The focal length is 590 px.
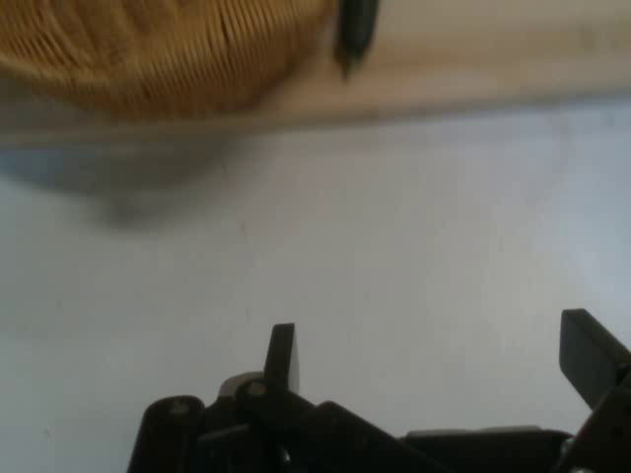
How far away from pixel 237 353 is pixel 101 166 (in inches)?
5.93

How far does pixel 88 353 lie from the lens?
1.134 feet

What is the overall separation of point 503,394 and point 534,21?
0.779ft

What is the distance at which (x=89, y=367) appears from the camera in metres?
0.343

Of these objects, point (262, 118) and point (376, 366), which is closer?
point (376, 366)

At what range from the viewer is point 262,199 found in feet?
1.213

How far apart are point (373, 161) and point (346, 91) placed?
0.160 ft

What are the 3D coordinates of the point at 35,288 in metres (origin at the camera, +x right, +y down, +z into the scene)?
(-0.168, 0.031, 0.360)

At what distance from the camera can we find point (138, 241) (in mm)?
365

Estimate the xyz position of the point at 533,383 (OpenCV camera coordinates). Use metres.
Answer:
(0.118, 0.081, 0.327)

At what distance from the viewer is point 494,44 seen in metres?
0.386

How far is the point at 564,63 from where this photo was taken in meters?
0.380

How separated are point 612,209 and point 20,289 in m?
0.355

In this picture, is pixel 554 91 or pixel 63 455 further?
pixel 554 91

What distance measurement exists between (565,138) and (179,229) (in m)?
0.244

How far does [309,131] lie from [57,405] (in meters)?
0.219

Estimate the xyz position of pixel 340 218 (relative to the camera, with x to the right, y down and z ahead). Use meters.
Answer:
(0.015, -0.011, 0.363)

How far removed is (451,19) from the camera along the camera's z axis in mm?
392

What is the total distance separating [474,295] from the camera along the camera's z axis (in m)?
0.344

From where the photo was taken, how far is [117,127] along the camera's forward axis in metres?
0.387

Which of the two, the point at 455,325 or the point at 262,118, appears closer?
the point at 455,325
